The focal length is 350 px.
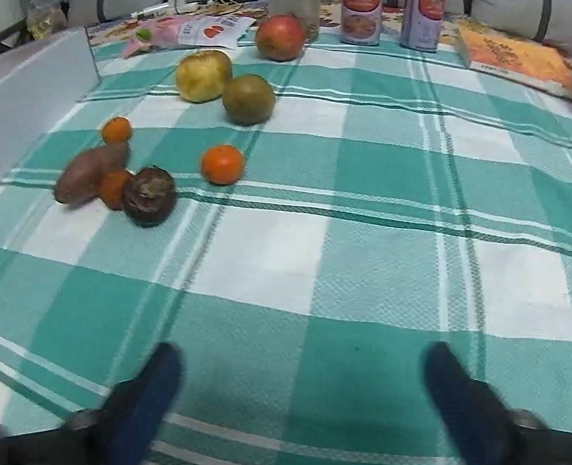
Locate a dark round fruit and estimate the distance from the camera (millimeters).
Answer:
[149, 195], 233 millimeters

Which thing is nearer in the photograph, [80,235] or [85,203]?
[80,235]

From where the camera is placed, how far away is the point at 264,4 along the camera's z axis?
1055mm

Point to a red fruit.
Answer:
[279,37]

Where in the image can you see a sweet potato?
[91, 172]

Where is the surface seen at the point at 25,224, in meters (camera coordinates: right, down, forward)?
(-0.234, -0.011, 0.254)

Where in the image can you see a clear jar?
[294,0]

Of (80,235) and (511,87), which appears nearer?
(80,235)

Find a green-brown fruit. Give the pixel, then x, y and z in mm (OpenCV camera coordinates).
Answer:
[248, 99], at (-34, -119, 299)

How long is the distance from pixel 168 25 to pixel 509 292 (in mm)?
600

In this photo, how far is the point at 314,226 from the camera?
0.764 feet

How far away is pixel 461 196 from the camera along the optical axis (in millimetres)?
248

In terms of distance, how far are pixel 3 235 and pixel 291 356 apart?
27.9cm

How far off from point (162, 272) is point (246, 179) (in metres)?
0.10

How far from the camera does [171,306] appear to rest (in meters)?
0.20

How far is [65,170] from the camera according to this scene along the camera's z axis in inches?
9.67

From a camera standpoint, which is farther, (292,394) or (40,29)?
(40,29)

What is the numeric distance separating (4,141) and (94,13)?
1.34 meters

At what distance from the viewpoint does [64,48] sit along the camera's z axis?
1.188ft

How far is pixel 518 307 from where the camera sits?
0.591 feet

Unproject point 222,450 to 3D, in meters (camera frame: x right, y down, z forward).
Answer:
(-0.031, 0.100, 0.140)

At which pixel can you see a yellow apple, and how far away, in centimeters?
[203,76], 33.9 centimeters

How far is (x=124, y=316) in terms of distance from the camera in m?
0.19
